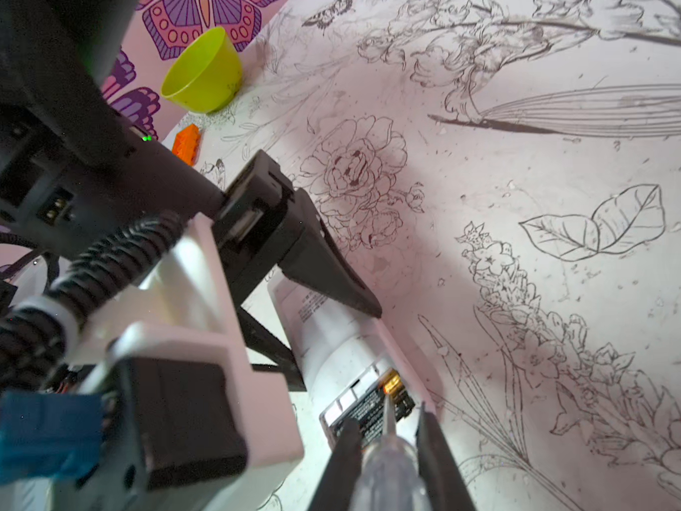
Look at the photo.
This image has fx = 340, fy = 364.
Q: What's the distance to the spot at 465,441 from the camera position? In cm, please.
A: ~15.6 cm
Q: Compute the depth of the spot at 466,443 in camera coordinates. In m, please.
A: ~0.155 m
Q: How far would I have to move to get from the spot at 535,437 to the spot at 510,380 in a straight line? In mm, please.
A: ~23 mm
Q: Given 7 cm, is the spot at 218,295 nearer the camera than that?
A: nope
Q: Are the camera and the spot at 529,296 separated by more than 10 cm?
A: yep
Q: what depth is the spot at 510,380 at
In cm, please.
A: ~15.4 cm
